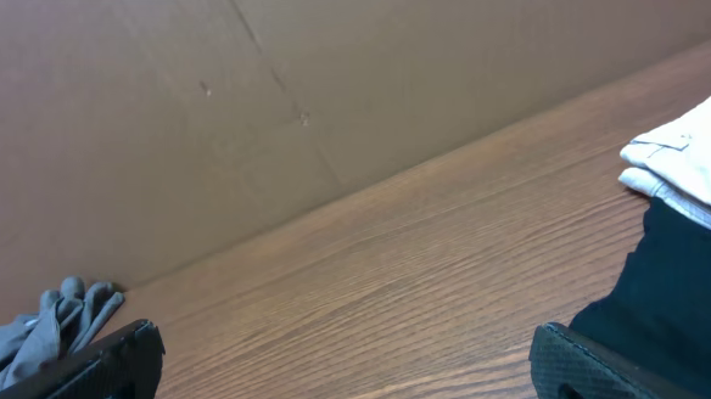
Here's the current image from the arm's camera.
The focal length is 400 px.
[INFO] the point at <104, 395> depth (from camera) (millimetres): 73
[INFO] the point at <84, 195> depth (from camera) (millimetres): 654
[INFO] the point at <378, 73> depth (from camera) (millimetres): 574
